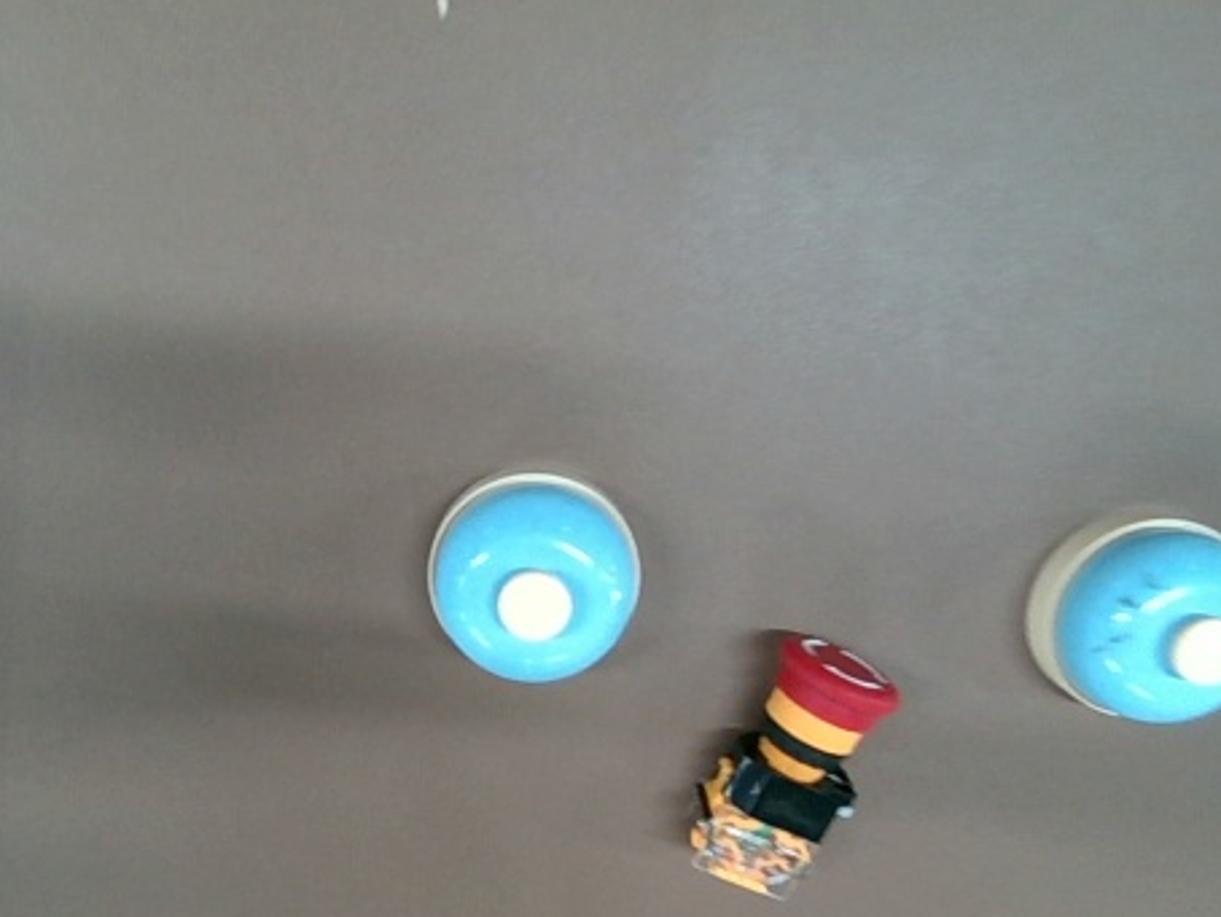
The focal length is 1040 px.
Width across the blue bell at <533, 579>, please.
6.0 centimeters

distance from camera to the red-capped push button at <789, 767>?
31.7 centimeters

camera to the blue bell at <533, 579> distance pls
28.4 centimeters

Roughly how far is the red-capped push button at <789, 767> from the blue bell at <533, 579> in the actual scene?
10.2 centimeters

